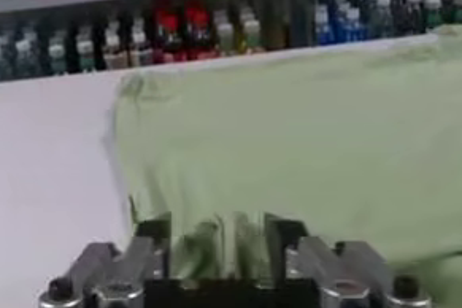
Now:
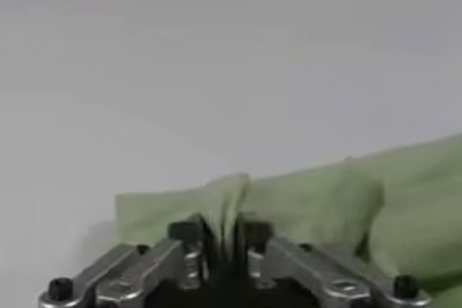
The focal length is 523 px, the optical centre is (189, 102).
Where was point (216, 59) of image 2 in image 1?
[217, 167]
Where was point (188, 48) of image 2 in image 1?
[187, 151]
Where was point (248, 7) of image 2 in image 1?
[269, 97]
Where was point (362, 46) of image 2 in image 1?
[402, 152]
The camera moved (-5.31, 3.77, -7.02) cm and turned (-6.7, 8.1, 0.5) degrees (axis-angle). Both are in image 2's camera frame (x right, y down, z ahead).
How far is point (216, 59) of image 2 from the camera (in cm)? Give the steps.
In image 1: (217, 167)
Lens distortion: small
With the camera's turn undone = (217, 167) rotated by (6.7, -8.1, -0.5) degrees = (143, 106)
Disparity in x = 143 − 216 = -73 px
Pixels from centre = 143 − 189 = -46 px
Depth = (focal length × move right − pixels from centre × move ahead) ÷ disparity = (523 × (-5.31) − (-46) × (-7.02)) ÷ (-73) = (-2777.13 − 322.92) ÷ (-73) = -3100.05 ÷ (-73) = 42.5 cm
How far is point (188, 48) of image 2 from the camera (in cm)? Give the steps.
In image 1: (187, 151)
Lens distortion: small
With the camera's turn undone = (187, 151) rotated by (6.7, -8.1, -0.5) degrees = (113, 90)
Disparity in x = 113 − 188 = -75 px
Pixels from centre = 113 − 189 = -76 px
Depth = (focal length × move right − pixels from centre × move ahead) ÷ disparity = (523 × (-5.31) − (-76) × (-7.02)) ÷ (-75) = (-2777.13 − 533.52) ÷ (-75) = -3310.65 ÷ (-75) = 44.1 cm
